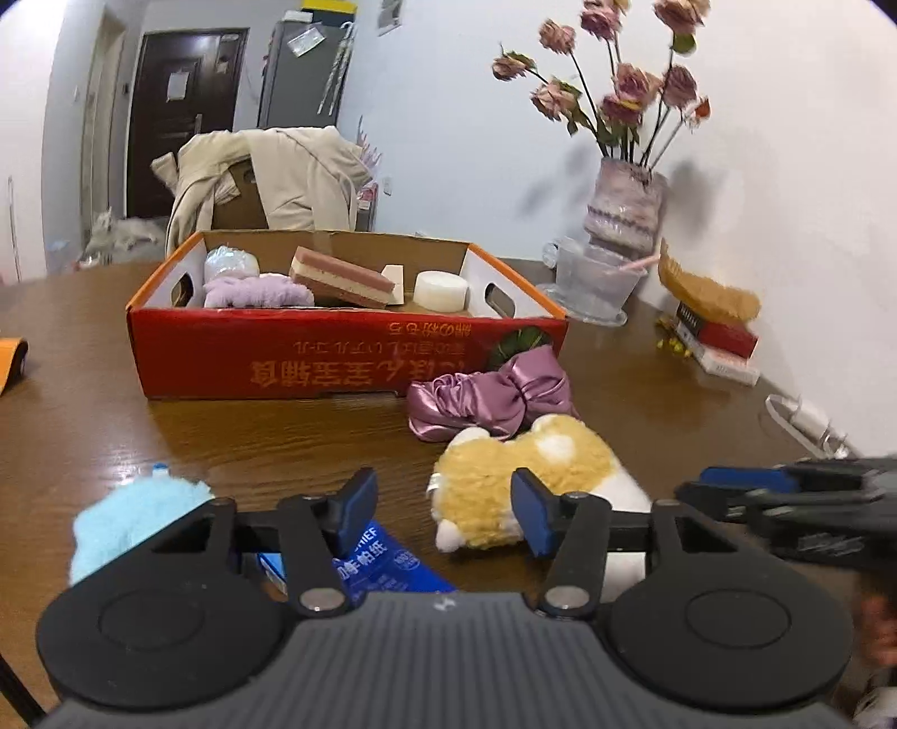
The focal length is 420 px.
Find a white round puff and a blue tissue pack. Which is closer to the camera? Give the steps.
White round puff: at (442, 290), depth ≈ 45.5 cm
Blue tissue pack: at (387, 567), depth ≈ 15.8 cm
Depths: 15.8 < 45.5
Answer: blue tissue pack
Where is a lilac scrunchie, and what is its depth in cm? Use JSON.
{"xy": [258, 292], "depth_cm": 32.8}
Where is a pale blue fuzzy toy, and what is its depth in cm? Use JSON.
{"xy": [135, 516], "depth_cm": 13.3}
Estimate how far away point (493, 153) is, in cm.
109.0
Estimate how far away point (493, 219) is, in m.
1.135
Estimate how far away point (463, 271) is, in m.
0.499
